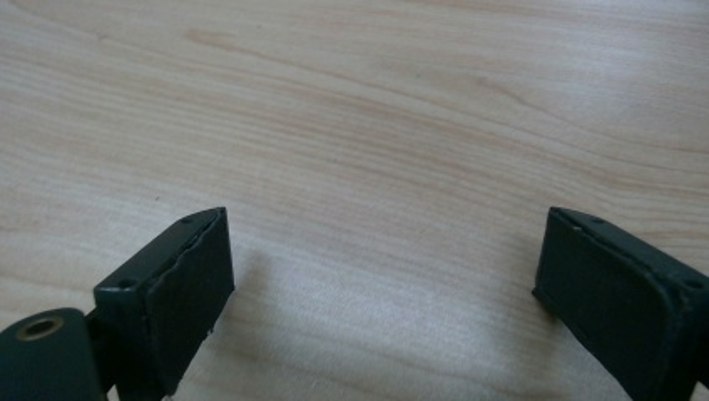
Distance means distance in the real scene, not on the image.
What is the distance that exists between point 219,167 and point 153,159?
0.077 feet

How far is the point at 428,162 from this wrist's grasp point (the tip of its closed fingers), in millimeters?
24

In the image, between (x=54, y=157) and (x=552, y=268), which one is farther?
(x=54, y=157)

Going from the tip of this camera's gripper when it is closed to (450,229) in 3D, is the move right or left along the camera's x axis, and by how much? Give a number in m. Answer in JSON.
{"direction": "right", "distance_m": 0.019}

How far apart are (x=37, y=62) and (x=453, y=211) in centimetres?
16.7

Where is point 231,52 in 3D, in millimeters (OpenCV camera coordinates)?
(-47, -57, 139)

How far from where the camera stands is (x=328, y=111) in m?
0.125

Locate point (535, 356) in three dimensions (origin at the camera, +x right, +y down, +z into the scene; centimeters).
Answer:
(4.6, 3.9, 9.0)

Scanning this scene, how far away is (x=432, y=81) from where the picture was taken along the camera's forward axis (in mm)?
129

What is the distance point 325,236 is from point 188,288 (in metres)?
0.044

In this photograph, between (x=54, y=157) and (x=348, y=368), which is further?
(x=54, y=157)

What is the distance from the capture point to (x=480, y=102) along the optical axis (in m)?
0.125

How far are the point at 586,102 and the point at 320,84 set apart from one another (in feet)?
0.303

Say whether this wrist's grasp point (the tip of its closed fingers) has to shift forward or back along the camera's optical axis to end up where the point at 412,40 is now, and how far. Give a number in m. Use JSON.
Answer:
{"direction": "forward", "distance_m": 0.026}

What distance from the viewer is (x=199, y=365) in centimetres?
9.3

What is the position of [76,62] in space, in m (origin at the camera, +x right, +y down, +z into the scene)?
(-0.108, -0.054, 0.140)

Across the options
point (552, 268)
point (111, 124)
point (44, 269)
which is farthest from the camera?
point (111, 124)

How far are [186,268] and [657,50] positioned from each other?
0.558 feet

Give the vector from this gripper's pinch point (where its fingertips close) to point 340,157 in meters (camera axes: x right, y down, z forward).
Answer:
(-0.013, -0.020, 0.005)

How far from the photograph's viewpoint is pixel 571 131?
0.389 ft

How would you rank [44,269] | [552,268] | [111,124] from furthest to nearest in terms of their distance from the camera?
[111,124] > [44,269] > [552,268]

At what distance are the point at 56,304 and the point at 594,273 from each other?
0.439 ft

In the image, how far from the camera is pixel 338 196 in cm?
11.1

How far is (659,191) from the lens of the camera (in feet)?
0.356

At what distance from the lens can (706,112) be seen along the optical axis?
12.0cm

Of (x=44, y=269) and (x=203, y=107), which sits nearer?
(x=44, y=269)

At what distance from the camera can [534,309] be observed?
0.313ft
